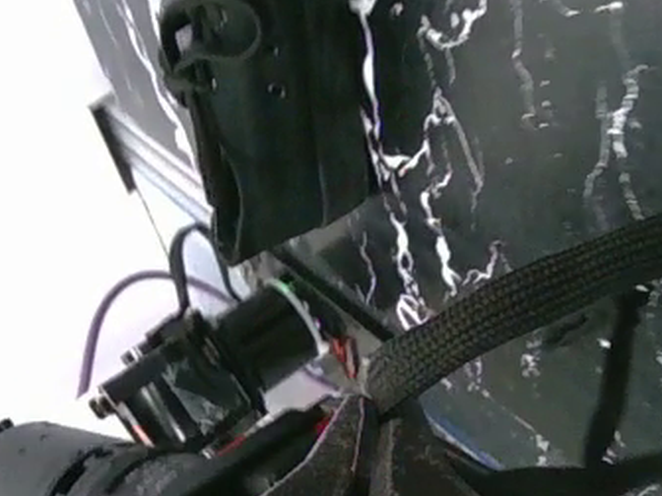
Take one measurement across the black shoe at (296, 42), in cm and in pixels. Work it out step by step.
Actual size: about 8.3 cm
Edges: (162, 46), (369, 40)
Size in pixels = sqrt((369 - 162)^2 + (46 - 40)^2) = 207 px
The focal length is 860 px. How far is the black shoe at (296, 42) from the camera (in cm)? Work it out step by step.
Distance from the camera = focal length * actual size / size in pixels = 860 * 8.3 / 207 = 34.5 cm
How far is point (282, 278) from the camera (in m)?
0.576
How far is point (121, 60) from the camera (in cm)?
62.8
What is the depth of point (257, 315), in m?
0.552
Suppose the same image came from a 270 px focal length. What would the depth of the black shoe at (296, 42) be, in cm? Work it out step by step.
Distance from the camera = focal length * actual size / size in pixels = 270 * 8.3 / 207 = 10.8 cm
